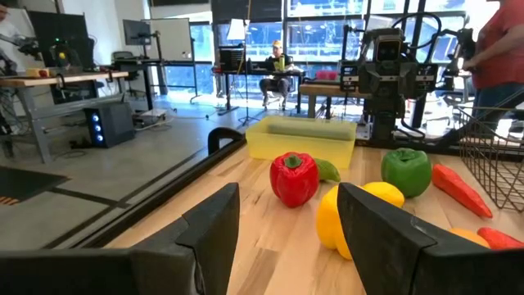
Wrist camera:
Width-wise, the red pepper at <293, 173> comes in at 0.08m.
